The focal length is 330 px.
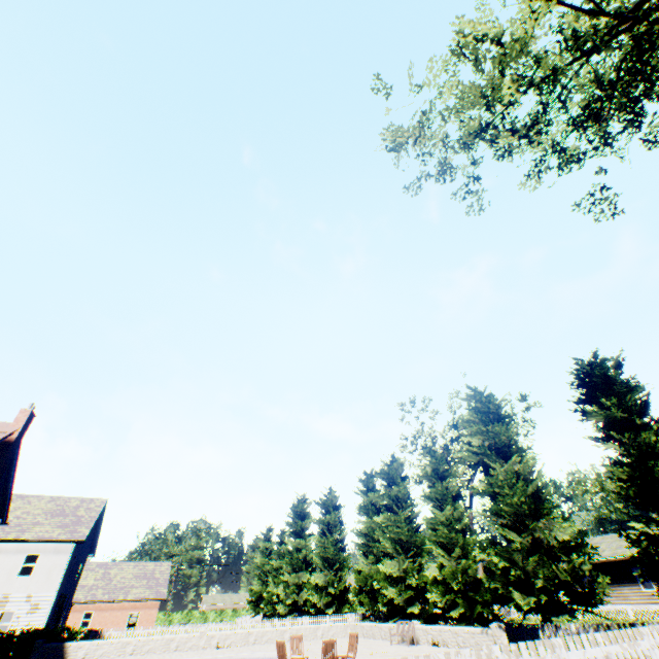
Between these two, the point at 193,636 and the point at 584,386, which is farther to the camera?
the point at 193,636

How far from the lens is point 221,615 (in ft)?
251

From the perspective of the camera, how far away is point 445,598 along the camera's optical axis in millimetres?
19469

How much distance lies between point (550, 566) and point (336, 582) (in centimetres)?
2269

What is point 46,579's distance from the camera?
26141 millimetres

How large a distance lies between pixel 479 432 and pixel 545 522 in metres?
5.33

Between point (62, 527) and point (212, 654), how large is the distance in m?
19.6

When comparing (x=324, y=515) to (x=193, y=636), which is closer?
(x=193, y=636)

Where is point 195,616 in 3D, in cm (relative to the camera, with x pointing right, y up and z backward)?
(-3069, -6549, -7525)

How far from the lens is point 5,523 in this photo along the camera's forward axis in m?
21.4

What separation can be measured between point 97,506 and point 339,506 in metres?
24.7

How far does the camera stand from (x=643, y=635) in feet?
22.2

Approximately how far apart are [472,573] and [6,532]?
1411 inches

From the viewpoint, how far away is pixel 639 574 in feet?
46.1

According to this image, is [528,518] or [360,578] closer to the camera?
[528,518]

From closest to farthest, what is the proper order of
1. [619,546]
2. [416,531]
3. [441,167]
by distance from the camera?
[441,167]
[416,531]
[619,546]

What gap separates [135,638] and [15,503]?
800 inches

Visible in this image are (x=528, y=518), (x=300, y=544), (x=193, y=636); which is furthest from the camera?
(x=300, y=544)

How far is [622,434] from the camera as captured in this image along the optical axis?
52.5 feet

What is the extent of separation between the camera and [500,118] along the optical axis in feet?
42.9

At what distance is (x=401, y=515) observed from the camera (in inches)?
1016

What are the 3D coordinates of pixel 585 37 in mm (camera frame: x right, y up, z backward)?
(7347, 8382, -9461)

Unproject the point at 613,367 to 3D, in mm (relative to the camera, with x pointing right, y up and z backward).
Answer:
(14811, -1962, -17203)
